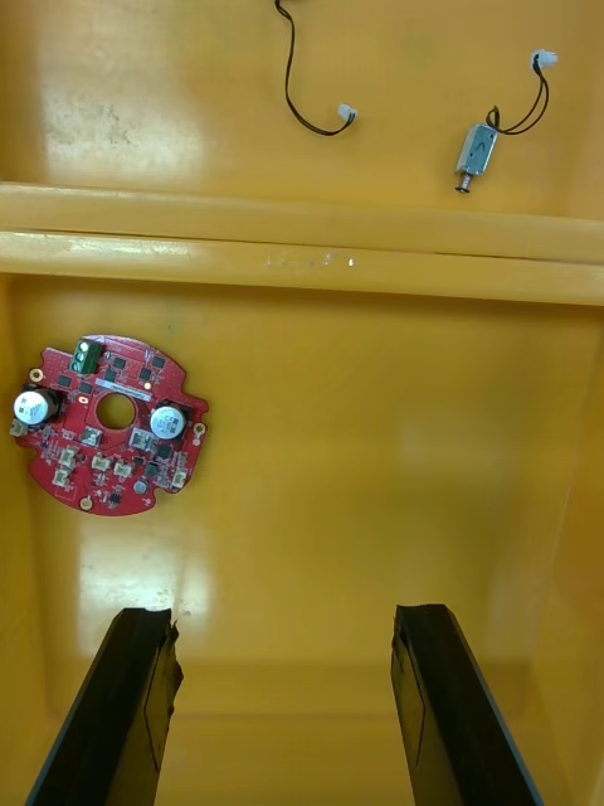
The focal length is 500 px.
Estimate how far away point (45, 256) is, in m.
0.175
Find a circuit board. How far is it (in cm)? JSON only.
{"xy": [74, 455], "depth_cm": 24.8}
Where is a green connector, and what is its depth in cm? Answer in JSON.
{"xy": [87, 357], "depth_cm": 23.8}
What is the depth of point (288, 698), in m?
0.309
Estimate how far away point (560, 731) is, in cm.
28.7
